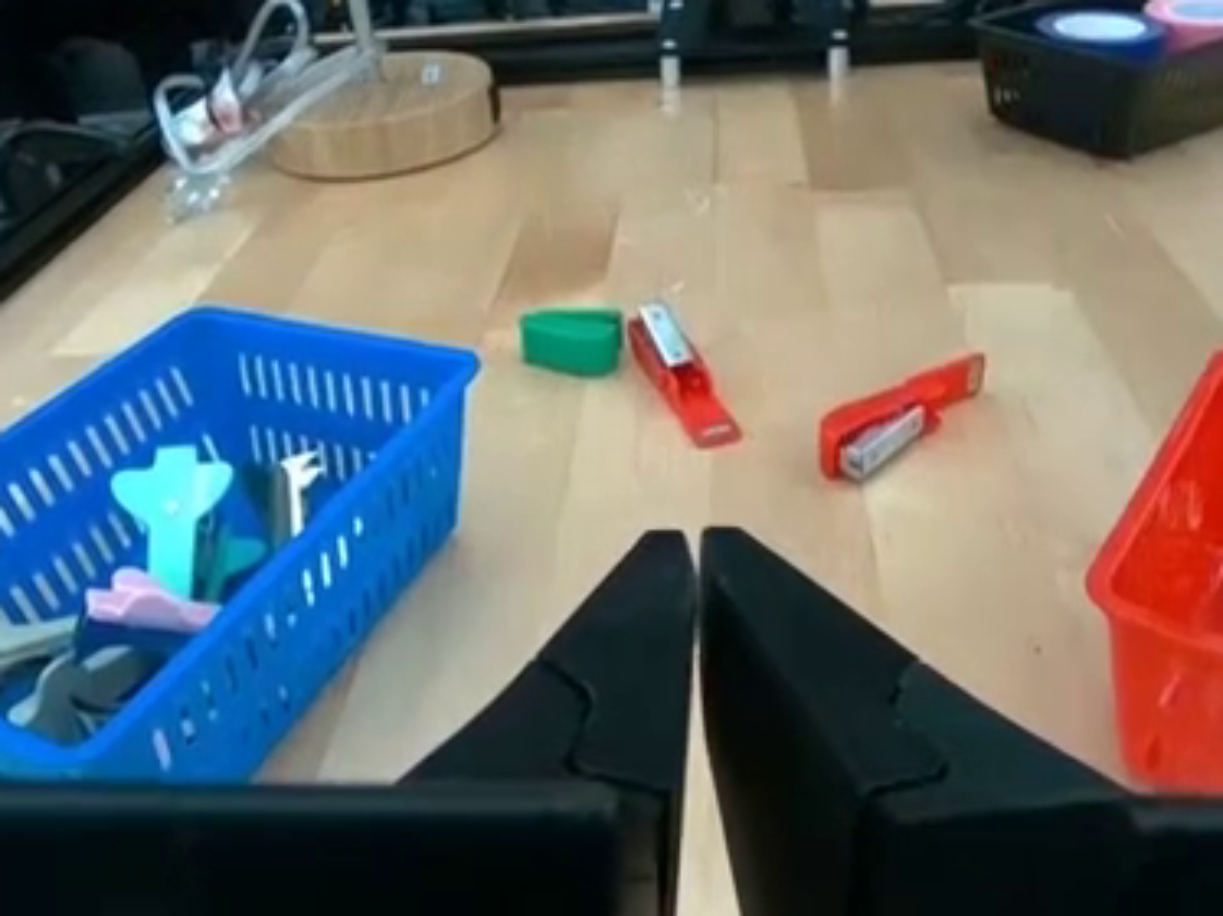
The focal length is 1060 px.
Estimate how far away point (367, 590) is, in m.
0.28
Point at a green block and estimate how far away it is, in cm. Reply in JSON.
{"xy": [567, 335], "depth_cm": 40.1}
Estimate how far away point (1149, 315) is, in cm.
40.6
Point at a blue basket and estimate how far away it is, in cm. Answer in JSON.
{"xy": [246, 384], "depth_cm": 35.1}
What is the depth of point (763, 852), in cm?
7.8
